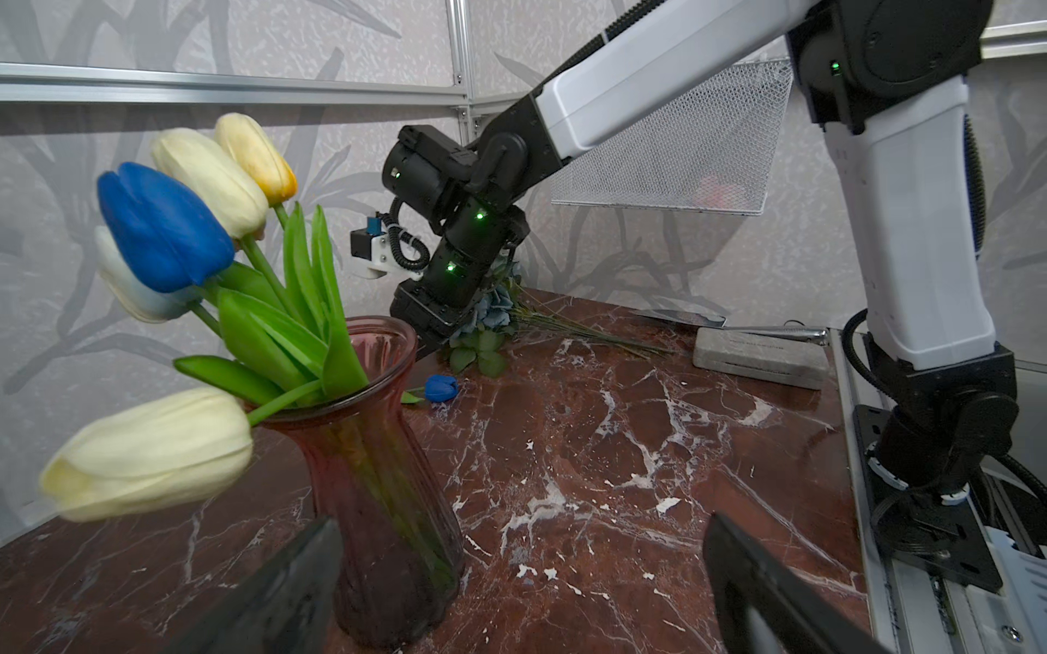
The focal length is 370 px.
Q: The grey block @ <761, 357> — how wide is it in reality, in centimeters? Digits only.
A: 6.3
Q: What depth would a depth sensor at the camera report for the vase, in centimeters? Digits only.
A: 22.6
Q: From the camera's point of view, is the blue tulip @ <172, 239> or the grey block @ <761, 357> farther away?
A: grey block
